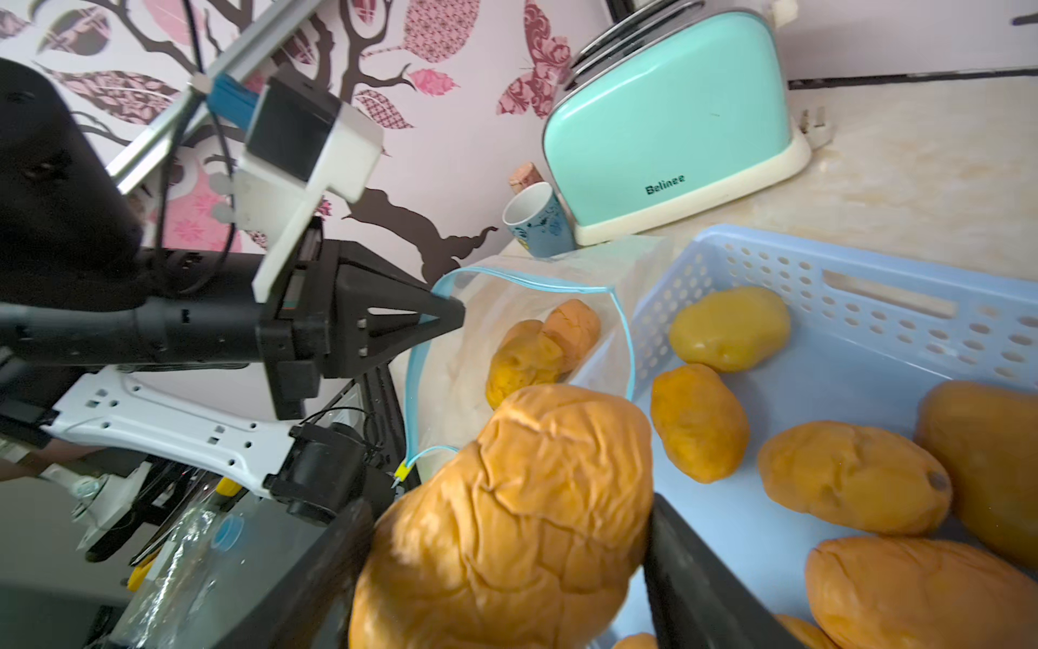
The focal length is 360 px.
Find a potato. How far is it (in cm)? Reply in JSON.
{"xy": [506, 505], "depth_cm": 7.4}
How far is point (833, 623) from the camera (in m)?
0.185
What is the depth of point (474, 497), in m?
0.076
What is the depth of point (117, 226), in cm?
15.4
